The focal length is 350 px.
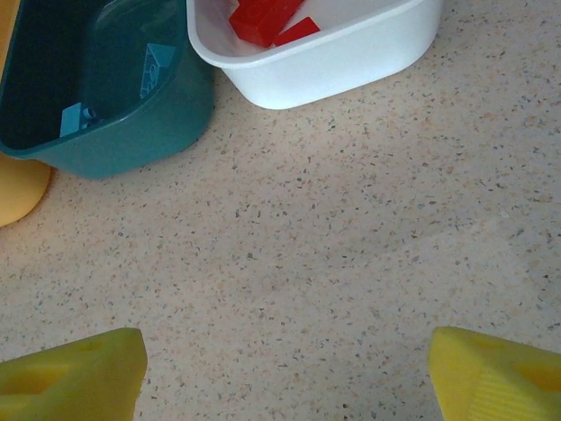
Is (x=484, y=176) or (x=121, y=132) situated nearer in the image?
(x=484, y=176)

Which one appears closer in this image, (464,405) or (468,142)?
(464,405)

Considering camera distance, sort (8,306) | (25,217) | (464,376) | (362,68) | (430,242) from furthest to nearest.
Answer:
(25,217), (8,306), (362,68), (430,242), (464,376)

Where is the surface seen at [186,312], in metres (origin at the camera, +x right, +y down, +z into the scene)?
(-0.060, 0.066, 0.226)

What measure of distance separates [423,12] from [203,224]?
0.184m

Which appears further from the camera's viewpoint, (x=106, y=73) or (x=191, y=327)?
(x=106, y=73)

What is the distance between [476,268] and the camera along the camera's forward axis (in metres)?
0.181

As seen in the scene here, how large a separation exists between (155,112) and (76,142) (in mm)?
56

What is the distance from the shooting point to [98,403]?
0.233 feet

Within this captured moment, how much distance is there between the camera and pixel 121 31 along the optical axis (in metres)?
0.357

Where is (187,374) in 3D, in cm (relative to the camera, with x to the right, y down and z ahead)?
(-5.6, 9.9, 21.1)

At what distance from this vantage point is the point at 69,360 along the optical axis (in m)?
0.071

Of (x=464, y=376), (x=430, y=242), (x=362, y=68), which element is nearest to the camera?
(x=464, y=376)

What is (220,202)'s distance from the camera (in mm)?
248

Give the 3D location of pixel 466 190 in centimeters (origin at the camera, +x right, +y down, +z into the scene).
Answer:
(10.4, -1.1, 19.6)

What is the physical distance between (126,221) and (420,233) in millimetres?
210

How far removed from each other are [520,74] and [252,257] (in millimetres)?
197

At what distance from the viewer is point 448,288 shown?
182 millimetres

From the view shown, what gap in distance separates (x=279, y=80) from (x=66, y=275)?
0.218 meters

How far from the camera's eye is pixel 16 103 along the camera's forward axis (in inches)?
10.88

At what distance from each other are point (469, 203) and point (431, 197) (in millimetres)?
20

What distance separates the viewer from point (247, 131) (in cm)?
26.2

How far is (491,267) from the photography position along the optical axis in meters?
0.179
